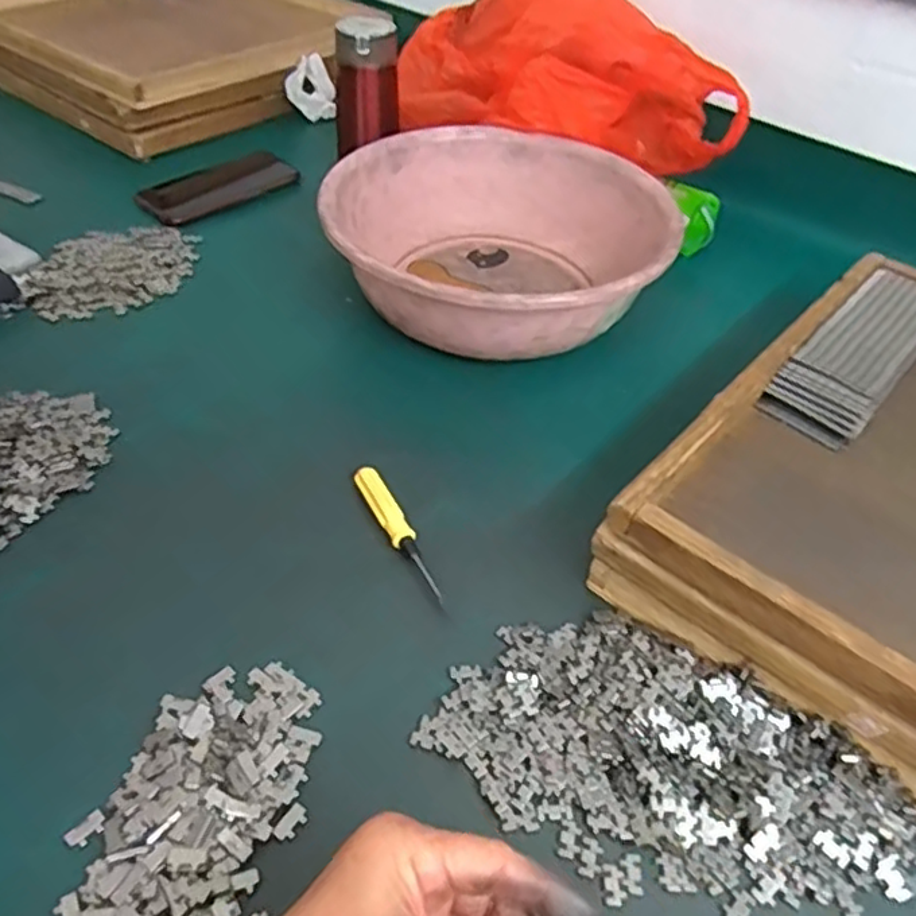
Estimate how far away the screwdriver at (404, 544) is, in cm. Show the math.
Edge pixels: (357, 469), (442, 605)
Physical size across the view ≈ 10.4 cm
Size in the image = √((442 − 357)² + (605 − 469)²) = 160 px
Focal length ≈ 790 px
Distance = focal length × physical size ÷ size in the image = 790 × 10.4 ÷ 160 = 51.4 cm
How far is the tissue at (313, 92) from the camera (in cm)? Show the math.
Edge pixels: (313, 52), (313, 123)
Physical size across the view ≈ 8.9 cm
Size in the image = 123 − 52 = 71 px
Distance = focal length × physical size ÷ size in the image = 790 × 8.9 ÷ 71 = 99.0 cm
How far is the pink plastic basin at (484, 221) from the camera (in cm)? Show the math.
Edge pixels: (317, 196), (679, 251)
Physical size across the view ≈ 32.4 cm
Size in the image = √((679 − 317)² + (251 − 196)²) = 366 px
Distance = focal length × physical size ÷ size in the image = 790 × 32.4 ÷ 366 = 69.9 cm
